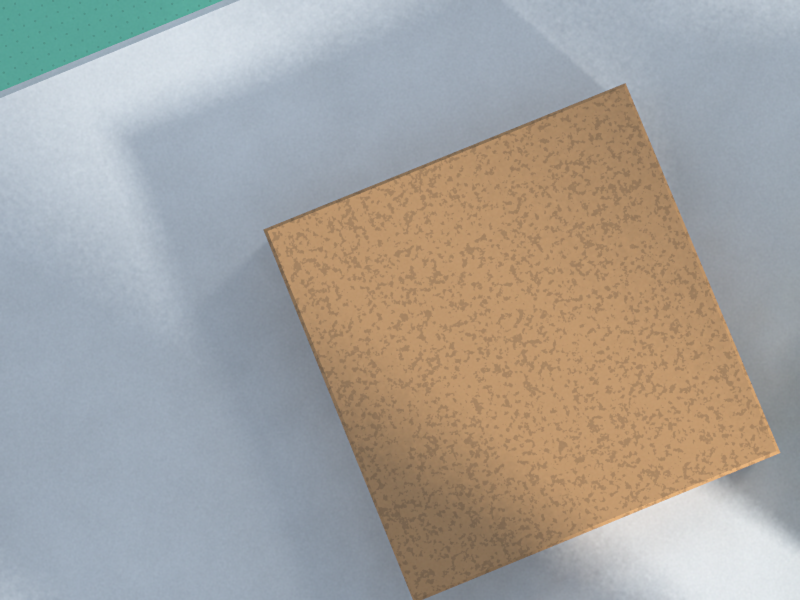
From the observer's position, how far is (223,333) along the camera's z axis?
1.557 ft

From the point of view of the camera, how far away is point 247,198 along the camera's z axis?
477mm

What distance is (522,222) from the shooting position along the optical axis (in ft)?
1.491

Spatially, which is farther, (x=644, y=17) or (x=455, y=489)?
(x=644, y=17)

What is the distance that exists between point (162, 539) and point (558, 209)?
12.1cm

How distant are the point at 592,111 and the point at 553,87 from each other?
0.082 feet

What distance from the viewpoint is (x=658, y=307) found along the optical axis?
45.3cm

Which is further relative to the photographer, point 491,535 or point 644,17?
point 644,17

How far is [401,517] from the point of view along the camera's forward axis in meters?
0.450

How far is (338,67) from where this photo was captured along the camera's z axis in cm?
47.9

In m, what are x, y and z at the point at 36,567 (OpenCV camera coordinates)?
(-0.085, 0.063, 0.471)

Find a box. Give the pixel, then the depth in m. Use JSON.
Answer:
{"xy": [520, 342], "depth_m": 0.453}

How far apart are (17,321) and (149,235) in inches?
1.46

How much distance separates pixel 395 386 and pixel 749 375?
8.6 cm

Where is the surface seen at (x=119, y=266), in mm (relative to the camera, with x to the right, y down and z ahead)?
(-67, -8, 476)

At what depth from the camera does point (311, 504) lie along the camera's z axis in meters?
0.472

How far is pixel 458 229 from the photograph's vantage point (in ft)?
1.491
